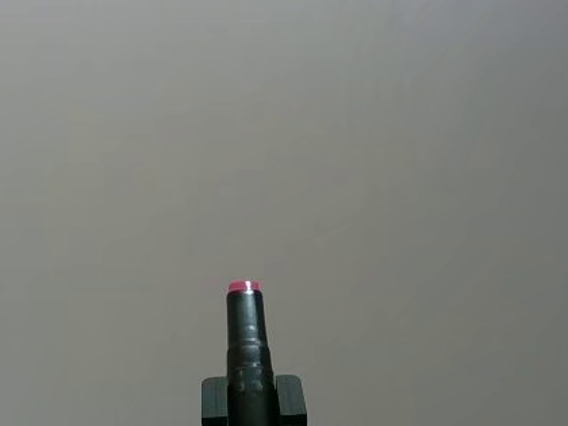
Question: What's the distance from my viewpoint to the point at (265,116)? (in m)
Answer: 0.323 m.

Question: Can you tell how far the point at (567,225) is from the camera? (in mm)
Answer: 279 mm.

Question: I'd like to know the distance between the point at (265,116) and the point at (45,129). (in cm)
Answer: 15.5 cm.

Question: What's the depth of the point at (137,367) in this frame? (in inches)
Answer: 12.5 in.

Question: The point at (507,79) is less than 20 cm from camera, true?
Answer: No.

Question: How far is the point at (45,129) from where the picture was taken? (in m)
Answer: 0.353 m.

